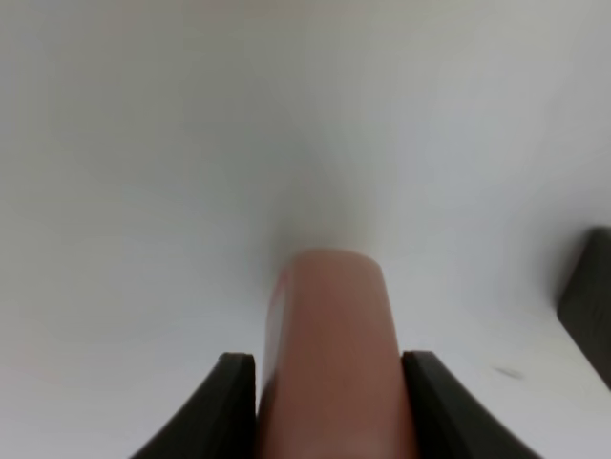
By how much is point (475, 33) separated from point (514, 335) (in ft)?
0.298

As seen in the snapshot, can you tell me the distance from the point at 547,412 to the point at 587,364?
0.021 metres

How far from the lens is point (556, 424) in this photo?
0.193 meters

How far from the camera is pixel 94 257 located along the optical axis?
0.177 m

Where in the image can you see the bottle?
(329, 326)

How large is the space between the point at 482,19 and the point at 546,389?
11.6 centimetres

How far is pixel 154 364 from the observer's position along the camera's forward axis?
190mm

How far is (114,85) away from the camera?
6.21 inches

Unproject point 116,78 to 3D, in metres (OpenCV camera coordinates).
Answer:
(-0.051, -0.040, 0.157)

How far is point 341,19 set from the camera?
0.150 meters

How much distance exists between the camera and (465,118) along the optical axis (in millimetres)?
158

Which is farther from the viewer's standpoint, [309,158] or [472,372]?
[472,372]

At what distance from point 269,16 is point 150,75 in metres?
0.036

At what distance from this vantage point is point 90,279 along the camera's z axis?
179 mm

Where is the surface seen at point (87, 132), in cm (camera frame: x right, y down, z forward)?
(-6.1, -2.7, 16.3)

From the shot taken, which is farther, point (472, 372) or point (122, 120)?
point (472, 372)

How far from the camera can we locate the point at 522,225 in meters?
0.168
